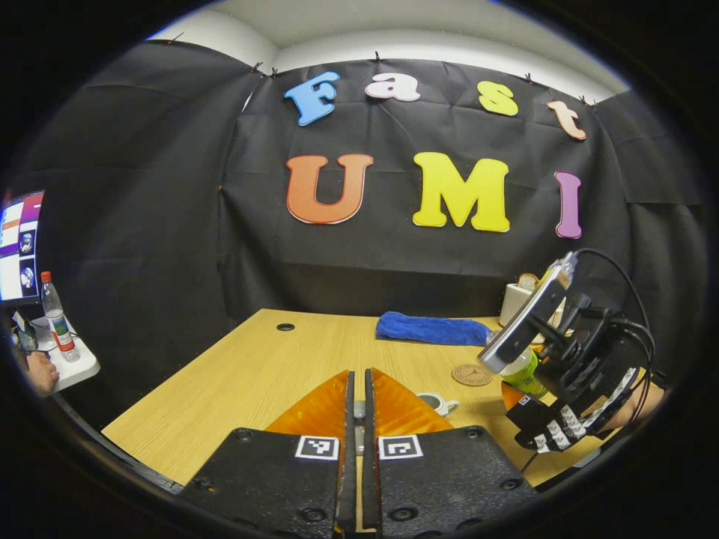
The camera sees the black cloth wall located at 178,224 at a depth of 62.1cm.
Comparing how far the coaster located at 471,375 and the blue towel located at 433,329 are from the camera, the farther is the blue towel.
The camera sees the point at 485,236 at a depth of 70.1cm.
From the viewpoint of this photo, the point at 278,124 is 78.3cm away.
In this image, the depth of the point at 264,342 is roughly 53.4cm.
The camera's distance to the point at 428,209 comes out to 72.6cm.
The point at 485,236 lies at a distance from the black cloth wall located at 178,224 of about 102.1cm.
The estimated depth of the point at 402,123 from the camera is 72.0cm.
